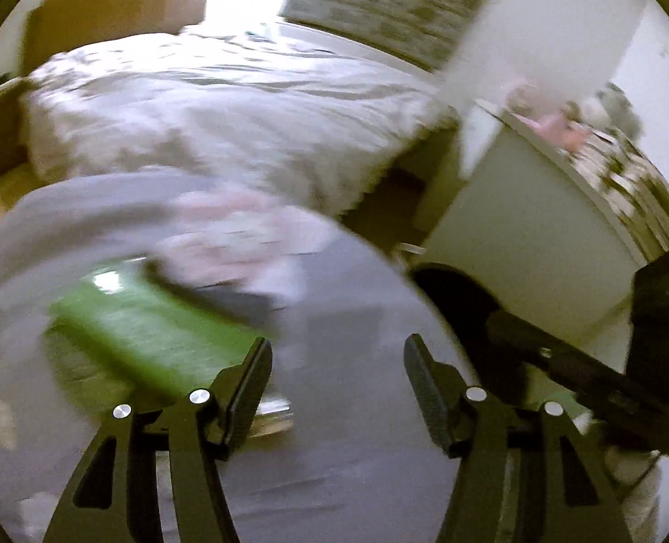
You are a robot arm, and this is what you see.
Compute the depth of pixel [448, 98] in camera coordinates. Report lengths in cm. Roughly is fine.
About 129 centimetres from the camera.
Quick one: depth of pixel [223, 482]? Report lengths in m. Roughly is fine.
It's about 0.12 metres away.
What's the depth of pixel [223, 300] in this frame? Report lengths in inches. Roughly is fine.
Close to 7 inches.
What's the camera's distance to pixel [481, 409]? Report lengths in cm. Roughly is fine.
6 centimetres, roughly.
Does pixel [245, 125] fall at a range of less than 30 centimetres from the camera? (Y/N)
N
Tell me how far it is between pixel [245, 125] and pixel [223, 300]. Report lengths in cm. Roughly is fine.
About 45 centimetres.
